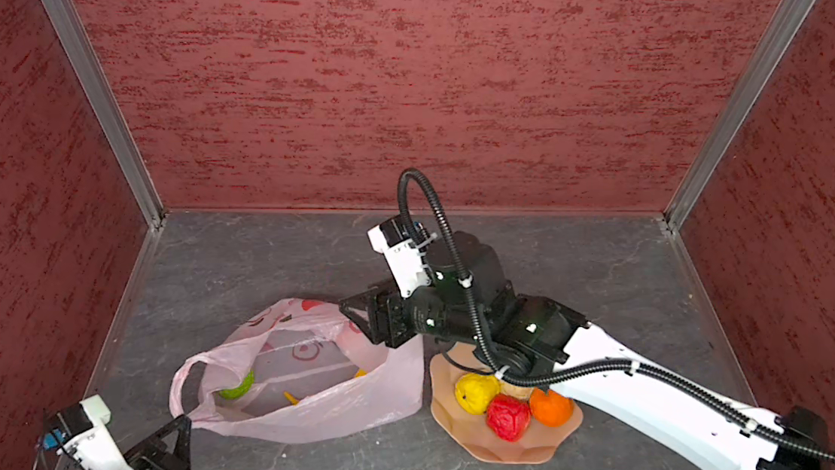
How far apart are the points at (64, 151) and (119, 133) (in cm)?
15.4
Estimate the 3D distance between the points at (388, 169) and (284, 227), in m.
0.264
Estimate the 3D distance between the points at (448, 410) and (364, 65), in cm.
62.4
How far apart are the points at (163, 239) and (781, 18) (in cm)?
123.9
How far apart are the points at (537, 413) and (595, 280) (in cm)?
38.2
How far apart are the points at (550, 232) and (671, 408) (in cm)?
79.1
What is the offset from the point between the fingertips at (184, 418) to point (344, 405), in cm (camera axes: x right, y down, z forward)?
17.8, 1.8, 12.6
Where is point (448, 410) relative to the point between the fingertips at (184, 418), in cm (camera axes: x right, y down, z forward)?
33.9, 6.3, 26.7
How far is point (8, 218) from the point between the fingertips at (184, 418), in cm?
43.8
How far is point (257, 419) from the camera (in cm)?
71.6
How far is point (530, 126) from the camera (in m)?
1.090
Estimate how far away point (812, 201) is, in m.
0.877
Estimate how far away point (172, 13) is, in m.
0.916
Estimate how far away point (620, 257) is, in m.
1.165
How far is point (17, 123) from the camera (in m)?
0.820
